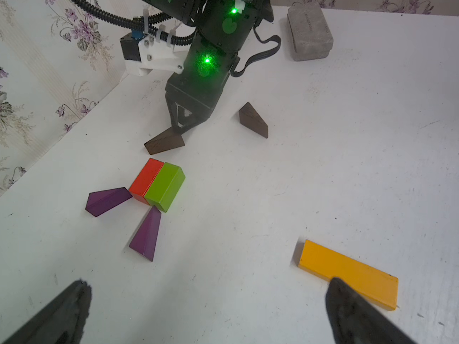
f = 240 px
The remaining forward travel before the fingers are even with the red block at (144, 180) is 0.24 metres.
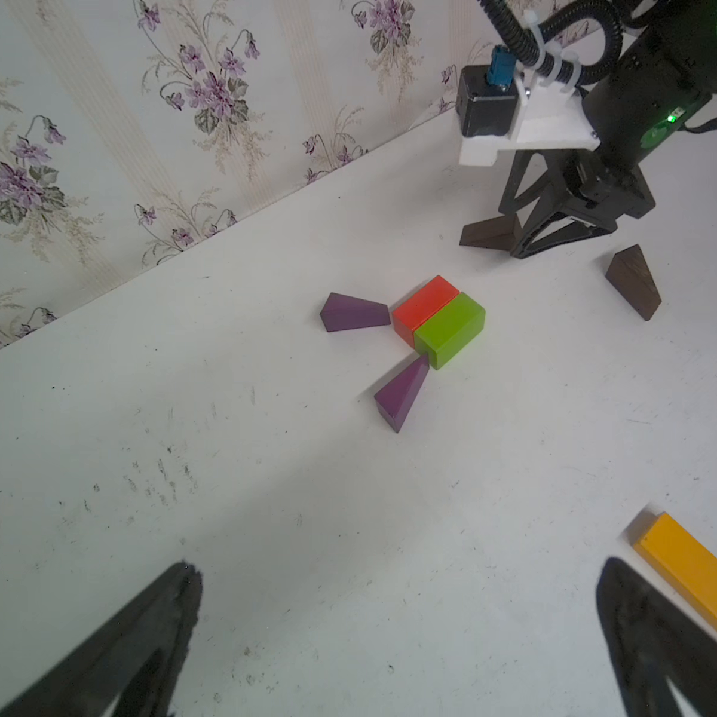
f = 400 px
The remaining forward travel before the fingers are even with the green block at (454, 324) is 0.26 metres.
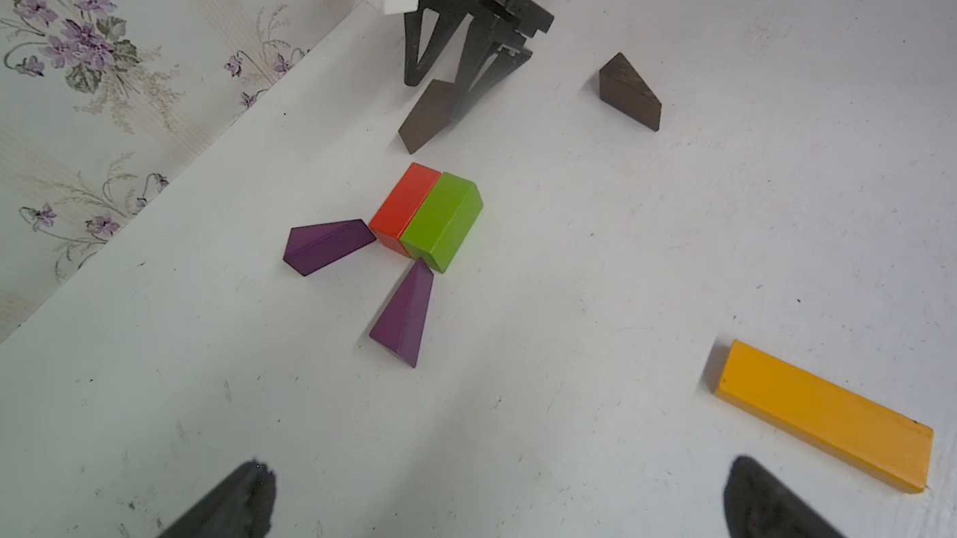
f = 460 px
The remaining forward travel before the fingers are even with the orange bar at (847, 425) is 0.10 metres.
